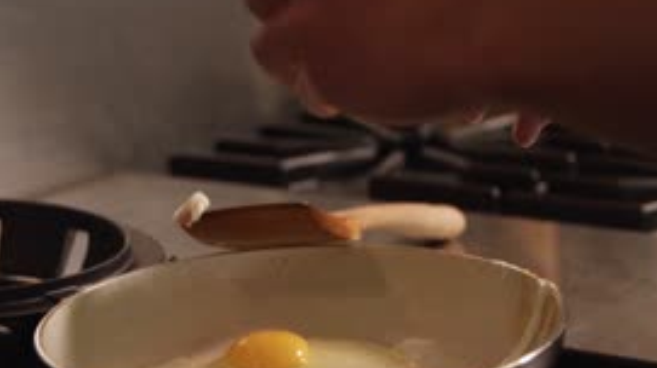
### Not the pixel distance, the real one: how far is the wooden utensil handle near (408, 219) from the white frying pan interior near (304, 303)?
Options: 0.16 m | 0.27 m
0.16 m

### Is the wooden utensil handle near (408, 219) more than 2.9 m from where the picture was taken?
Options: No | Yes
No

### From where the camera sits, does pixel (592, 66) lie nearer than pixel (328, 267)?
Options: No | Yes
Yes

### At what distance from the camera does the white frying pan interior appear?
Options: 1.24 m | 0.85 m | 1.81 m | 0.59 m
1.24 m

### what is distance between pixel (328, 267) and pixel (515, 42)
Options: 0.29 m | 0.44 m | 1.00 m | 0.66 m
0.29 m

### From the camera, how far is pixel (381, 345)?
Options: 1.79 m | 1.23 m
1.23 m

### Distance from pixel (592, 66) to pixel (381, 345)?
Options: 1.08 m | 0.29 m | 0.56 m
0.29 m

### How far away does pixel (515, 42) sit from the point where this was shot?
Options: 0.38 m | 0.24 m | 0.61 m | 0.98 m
0.98 m

